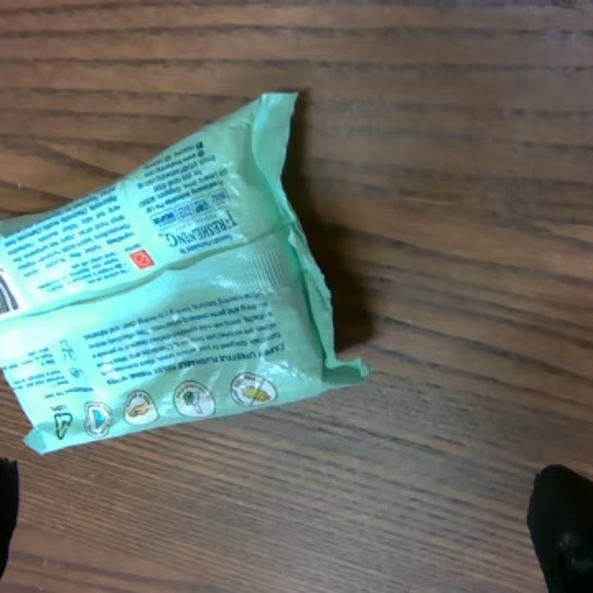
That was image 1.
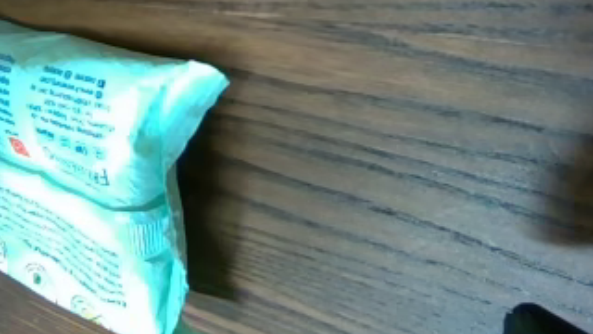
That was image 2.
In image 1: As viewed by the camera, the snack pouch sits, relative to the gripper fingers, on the left.
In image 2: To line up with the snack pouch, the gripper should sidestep left.
